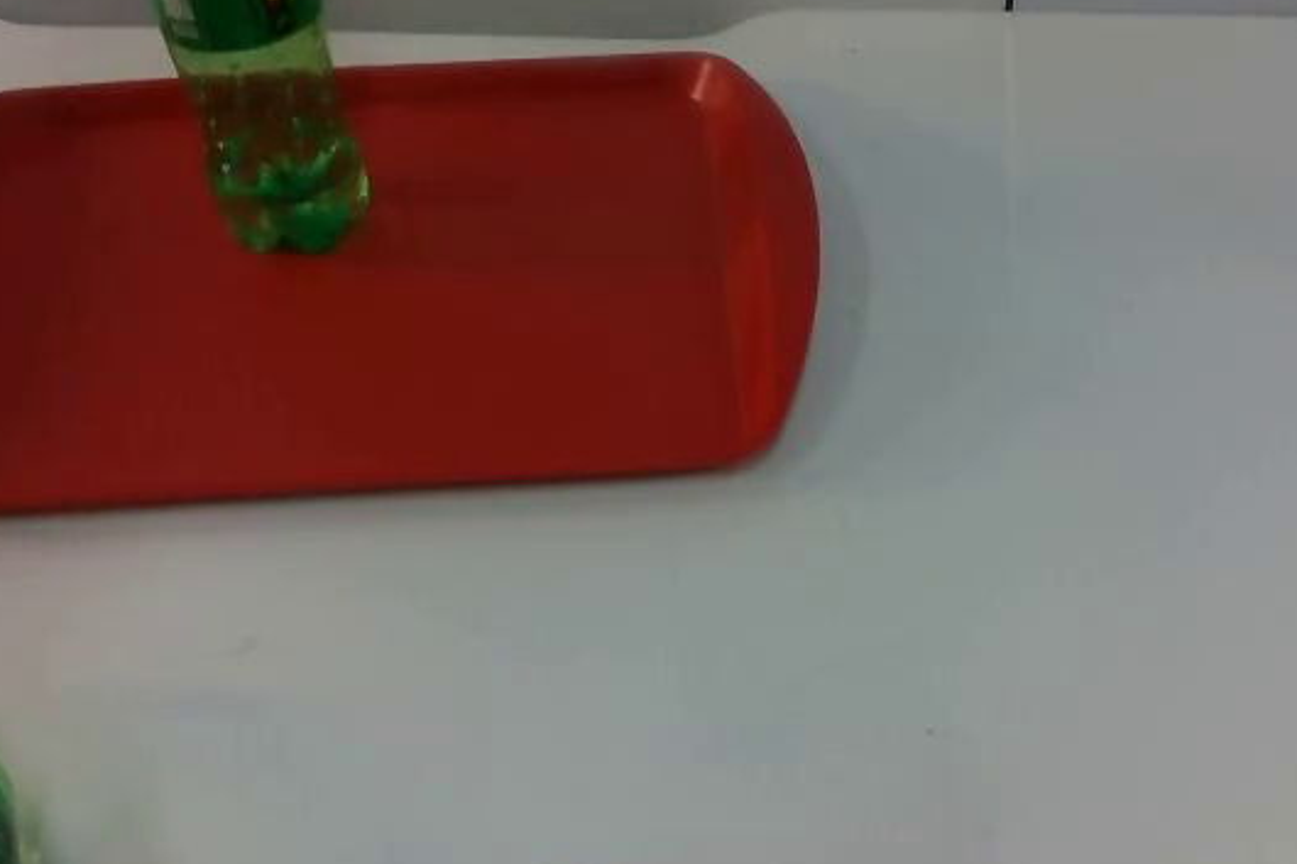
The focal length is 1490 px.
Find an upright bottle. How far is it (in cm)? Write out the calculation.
Location: (263, 91)
Endpoints: (193, 106), (333, 71)
Size in pixels = √((333 − 193)² + (106 − 71)²) = 144 px
Physical size ≈ 5.4 cm
Distance = focal length × physical size ÷ size in pixels = 1490 × 5.4 ÷ 144 = 55.9 cm
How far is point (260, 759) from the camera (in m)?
0.463
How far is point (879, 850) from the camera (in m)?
0.435
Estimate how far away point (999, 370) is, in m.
0.562
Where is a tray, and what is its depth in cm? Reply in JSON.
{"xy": [515, 309], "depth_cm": 59.1}
